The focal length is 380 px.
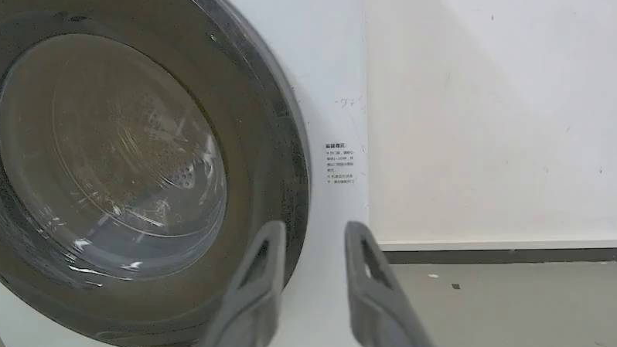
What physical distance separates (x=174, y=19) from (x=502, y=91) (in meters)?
0.758

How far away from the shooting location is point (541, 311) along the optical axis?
821mm

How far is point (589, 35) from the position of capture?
809mm

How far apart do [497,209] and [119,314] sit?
87.2cm

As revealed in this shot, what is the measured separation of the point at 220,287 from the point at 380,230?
634mm

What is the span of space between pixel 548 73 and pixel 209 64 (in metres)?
0.790

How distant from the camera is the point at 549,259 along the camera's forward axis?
980 mm

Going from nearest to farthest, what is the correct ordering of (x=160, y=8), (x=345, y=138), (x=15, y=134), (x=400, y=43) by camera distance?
1. (x=160, y=8)
2. (x=345, y=138)
3. (x=15, y=134)
4. (x=400, y=43)

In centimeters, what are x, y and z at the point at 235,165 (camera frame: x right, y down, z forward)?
(-7.7, -0.8, 40.4)

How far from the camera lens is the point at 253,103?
0.363 m

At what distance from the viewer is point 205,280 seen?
46.2cm

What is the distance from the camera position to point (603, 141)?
87.5cm

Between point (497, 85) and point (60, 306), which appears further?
point (497, 85)

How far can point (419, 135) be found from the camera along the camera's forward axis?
0.916 meters

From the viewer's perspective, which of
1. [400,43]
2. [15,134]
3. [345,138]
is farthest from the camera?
[400,43]

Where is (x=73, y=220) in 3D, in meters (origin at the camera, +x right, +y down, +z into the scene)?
(-0.329, 0.066, 0.519)

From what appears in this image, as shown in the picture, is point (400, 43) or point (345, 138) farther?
point (400, 43)

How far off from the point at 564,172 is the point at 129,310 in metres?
0.972

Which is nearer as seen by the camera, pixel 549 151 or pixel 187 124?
pixel 187 124

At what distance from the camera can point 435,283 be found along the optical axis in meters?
0.951

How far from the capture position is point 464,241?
0.989 m

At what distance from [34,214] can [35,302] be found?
124 millimetres

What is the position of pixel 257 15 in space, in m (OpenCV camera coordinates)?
(-0.049, -0.151, 0.380)
